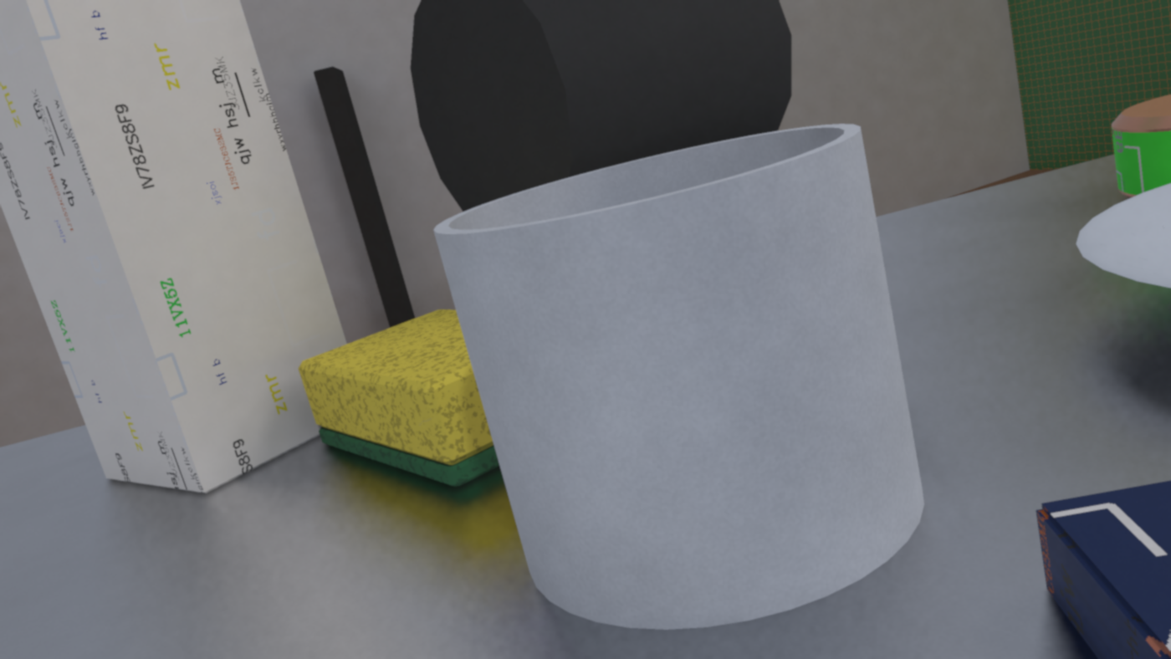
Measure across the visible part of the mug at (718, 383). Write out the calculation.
Real size ~ 7.9 cm
Opposite edges: (493, 440), (896, 339)
Size in pixels = sqrt((896 - 493)**2 + (440 - 339)**2) = 415 px
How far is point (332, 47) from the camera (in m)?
2.86
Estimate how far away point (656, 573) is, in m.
0.17
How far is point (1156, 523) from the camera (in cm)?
14.0
